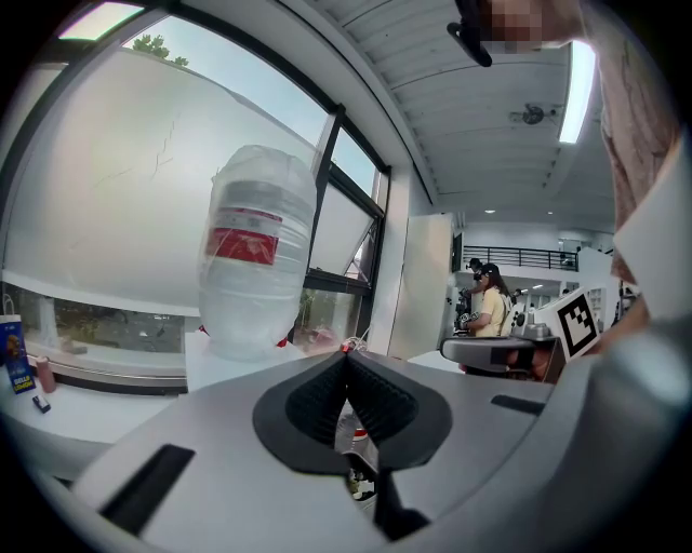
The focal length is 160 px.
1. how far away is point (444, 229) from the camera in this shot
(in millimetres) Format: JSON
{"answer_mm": 1302}
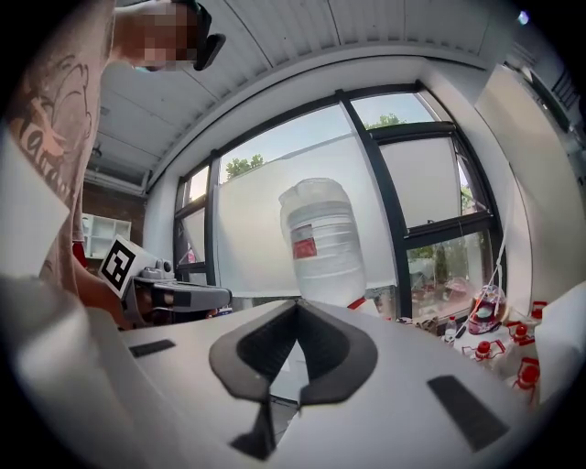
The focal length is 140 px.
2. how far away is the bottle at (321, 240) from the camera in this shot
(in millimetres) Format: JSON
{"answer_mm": 403}
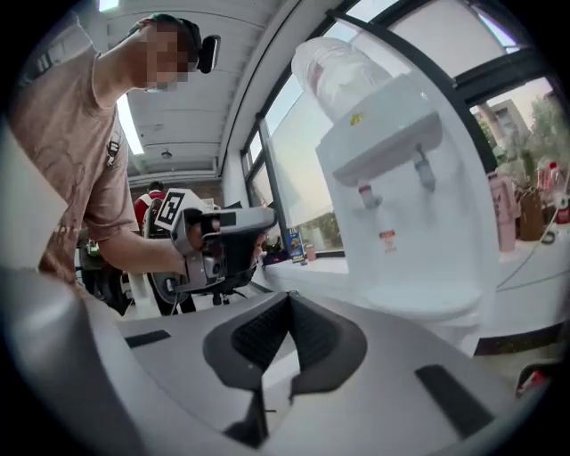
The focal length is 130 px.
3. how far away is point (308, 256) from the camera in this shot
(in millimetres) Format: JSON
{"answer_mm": 1183}
